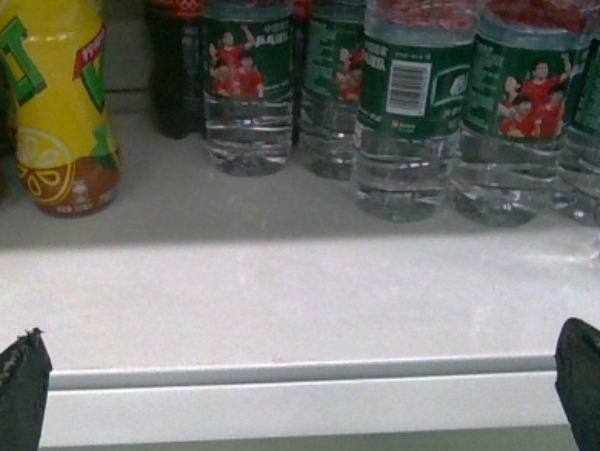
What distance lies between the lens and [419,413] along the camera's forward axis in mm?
306

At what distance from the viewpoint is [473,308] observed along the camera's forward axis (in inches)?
13.40

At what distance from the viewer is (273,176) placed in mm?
463

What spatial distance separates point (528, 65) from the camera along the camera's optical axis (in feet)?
1.160

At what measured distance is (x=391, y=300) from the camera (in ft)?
1.127

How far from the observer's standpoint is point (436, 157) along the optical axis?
391 mm

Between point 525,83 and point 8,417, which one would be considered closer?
point 8,417

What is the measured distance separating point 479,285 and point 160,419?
0.623ft

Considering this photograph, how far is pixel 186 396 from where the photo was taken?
0.285m

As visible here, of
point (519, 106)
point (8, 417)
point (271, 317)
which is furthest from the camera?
point (519, 106)

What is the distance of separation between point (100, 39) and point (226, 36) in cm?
8.7

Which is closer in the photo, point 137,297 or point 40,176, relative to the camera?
point 137,297

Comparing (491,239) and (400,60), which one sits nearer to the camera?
(400,60)

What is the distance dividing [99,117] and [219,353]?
0.573 feet

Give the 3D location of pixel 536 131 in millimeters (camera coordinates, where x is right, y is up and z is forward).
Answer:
(137, 55, 372)

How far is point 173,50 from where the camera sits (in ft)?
1.524

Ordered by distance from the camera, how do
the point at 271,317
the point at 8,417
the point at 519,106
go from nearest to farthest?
the point at 8,417, the point at 271,317, the point at 519,106

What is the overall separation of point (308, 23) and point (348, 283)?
0.188 m

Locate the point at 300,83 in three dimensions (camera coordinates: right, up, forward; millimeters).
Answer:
(0, 104, 454)

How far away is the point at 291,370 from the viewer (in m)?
0.297

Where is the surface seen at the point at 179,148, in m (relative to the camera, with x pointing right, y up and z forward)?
(-0.099, 0.063, 0.497)

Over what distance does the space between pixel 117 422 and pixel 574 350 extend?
0.235 m

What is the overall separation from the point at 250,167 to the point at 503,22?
0.643ft
